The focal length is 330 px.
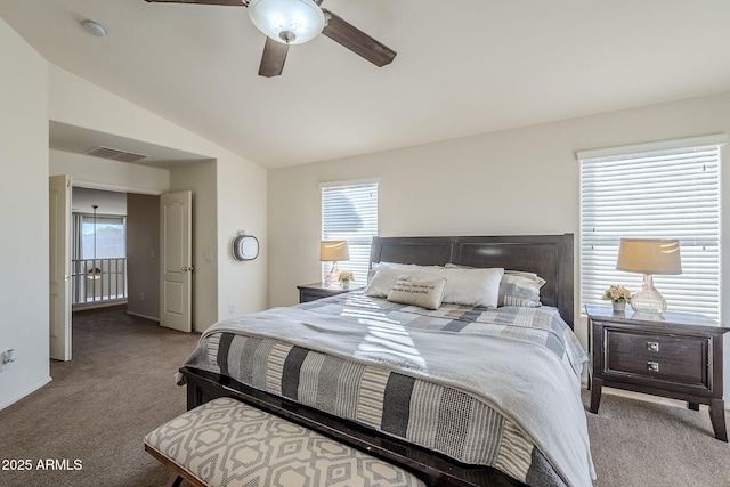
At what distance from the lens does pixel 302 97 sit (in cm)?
317

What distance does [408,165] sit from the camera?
12.7 feet

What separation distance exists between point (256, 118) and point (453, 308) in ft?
9.37

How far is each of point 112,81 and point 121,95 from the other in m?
0.25

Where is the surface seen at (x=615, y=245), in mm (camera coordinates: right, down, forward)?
(2176, 20, 2904)

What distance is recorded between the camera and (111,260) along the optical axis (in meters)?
7.29

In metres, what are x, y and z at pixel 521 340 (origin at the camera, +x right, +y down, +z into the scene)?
(0.76, 0.47, 1.62)

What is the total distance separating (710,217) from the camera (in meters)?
2.59

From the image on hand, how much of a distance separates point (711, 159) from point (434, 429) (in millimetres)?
3116

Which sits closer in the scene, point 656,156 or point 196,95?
point 656,156

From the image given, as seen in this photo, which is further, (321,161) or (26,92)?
(321,161)

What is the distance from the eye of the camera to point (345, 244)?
3957 mm

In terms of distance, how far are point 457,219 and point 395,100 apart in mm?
1357

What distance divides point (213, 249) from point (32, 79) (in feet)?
7.77

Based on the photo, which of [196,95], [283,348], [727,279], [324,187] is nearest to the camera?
[283,348]

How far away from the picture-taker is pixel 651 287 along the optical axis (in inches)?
97.3

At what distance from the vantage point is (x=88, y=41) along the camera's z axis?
2734 millimetres

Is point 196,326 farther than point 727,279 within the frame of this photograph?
Yes

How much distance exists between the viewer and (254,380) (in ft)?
5.52

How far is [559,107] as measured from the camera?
2887 millimetres

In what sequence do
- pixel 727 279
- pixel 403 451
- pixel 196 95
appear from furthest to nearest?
pixel 196 95 → pixel 727 279 → pixel 403 451

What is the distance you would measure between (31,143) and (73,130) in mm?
617

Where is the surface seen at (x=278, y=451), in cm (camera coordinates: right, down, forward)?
(-32, 77, 123)
